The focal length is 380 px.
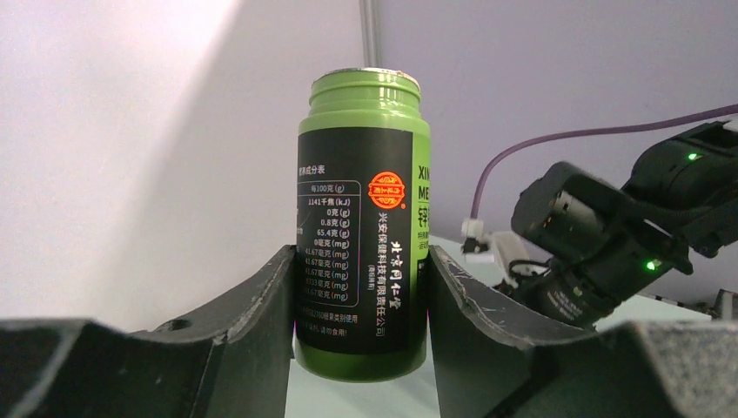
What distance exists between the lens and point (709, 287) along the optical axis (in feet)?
2.08

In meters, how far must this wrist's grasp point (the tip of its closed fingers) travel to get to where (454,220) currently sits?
0.82

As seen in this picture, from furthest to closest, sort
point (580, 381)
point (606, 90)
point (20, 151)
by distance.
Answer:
point (606, 90) → point (20, 151) → point (580, 381)

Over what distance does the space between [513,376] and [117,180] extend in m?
0.66

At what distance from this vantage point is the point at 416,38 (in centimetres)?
84.1

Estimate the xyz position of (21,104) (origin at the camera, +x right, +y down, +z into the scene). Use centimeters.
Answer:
(-45.0, -13.4, 47.7)

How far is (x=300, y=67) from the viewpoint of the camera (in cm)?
78.4

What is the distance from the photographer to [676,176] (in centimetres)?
27.2

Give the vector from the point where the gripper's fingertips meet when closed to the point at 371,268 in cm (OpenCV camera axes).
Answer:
(0.1, 0.0, -3.1)

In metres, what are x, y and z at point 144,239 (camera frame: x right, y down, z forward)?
(-0.377, 0.051, 0.617)

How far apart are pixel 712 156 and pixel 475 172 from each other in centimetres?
59.7

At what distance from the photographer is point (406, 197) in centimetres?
12.3

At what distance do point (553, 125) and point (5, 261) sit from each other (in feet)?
2.92

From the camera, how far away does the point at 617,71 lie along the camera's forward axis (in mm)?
615

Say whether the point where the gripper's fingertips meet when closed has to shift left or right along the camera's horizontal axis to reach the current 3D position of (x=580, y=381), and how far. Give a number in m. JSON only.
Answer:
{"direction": "right", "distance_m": 0.029}

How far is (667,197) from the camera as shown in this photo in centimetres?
27.5

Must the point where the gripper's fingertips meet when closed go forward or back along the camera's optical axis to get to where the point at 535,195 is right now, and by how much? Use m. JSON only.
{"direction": "forward", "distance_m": 0.155}

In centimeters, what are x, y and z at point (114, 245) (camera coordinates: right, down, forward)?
(-40.5, 5.6, 58.4)

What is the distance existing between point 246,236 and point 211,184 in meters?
0.13

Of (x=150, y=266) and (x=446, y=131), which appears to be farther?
(x=446, y=131)

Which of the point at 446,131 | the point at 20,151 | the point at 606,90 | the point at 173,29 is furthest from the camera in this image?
the point at 446,131

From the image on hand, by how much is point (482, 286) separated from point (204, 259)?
27.32 inches

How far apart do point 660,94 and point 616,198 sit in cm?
45.1

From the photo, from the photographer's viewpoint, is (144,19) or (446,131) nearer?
(144,19)

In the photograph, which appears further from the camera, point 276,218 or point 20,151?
point 276,218

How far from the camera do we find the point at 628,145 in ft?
2.10

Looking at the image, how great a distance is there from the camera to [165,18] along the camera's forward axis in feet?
1.91
